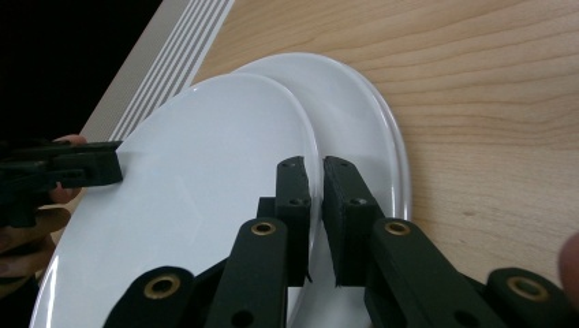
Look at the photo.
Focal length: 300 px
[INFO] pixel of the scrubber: not in the image
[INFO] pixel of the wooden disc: not found
[INFO] depth reading for point (454,32) (cm): 14.1
